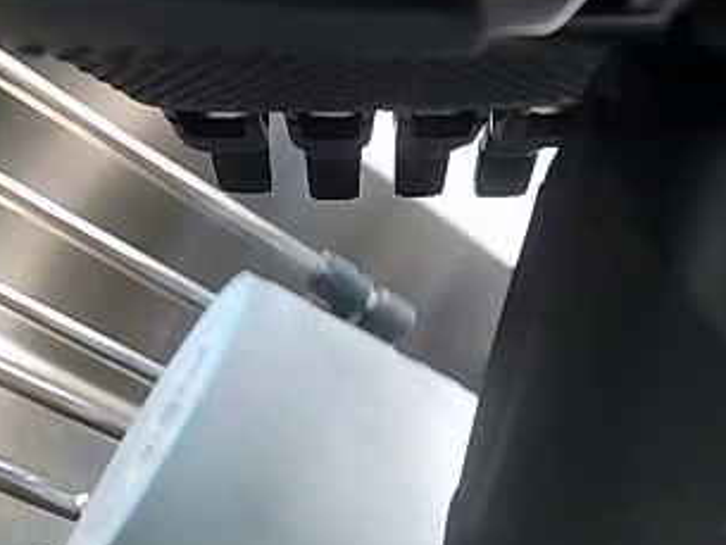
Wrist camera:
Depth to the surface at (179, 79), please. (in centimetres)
7.7 cm
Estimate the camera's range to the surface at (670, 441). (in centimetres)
5.3 cm
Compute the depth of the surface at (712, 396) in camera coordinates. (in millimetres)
51 mm
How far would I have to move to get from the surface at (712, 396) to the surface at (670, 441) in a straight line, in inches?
0.2 in
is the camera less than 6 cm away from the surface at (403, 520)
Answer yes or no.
No
